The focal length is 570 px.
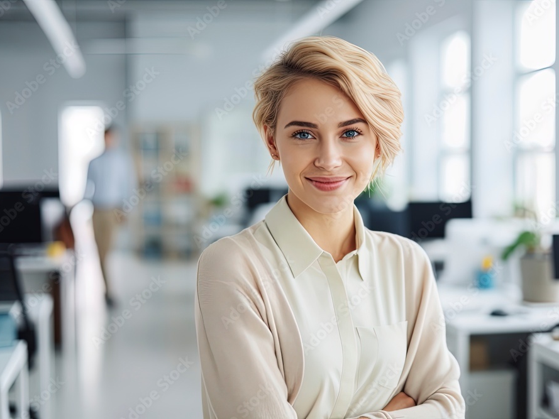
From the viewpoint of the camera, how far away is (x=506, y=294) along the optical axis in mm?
3594

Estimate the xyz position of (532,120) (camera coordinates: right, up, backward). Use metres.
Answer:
(2.41, 0.84, -5.43)

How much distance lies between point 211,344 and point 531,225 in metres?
2.86

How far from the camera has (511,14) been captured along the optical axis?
19.2 ft

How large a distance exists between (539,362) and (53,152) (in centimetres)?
1084

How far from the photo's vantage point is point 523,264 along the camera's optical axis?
3.33 meters

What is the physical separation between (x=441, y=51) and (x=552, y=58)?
260 centimetres

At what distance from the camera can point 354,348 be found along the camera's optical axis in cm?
120

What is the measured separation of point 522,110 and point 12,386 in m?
5.05

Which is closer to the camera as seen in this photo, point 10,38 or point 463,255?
point 463,255

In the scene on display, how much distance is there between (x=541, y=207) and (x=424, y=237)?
1199mm

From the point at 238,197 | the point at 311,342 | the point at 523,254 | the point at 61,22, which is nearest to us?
the point at 311,342

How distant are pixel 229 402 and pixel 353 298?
342mm

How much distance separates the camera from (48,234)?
4.98 metres

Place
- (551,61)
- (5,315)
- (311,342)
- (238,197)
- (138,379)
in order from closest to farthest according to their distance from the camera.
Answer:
(311,342), (5,315), (138,379), (551,61), (238,197)

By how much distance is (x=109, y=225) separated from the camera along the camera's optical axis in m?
6.56

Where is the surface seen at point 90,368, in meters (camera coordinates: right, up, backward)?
(-1.48, -1.24, -4.51)

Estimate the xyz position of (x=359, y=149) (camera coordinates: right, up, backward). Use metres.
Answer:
(0.16, 0.12, -1.16)

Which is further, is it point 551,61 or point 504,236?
point 551,61

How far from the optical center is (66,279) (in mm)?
4926

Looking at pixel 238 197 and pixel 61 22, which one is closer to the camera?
pixel 61 22

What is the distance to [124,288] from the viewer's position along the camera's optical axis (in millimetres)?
7923

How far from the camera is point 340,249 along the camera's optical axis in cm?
129
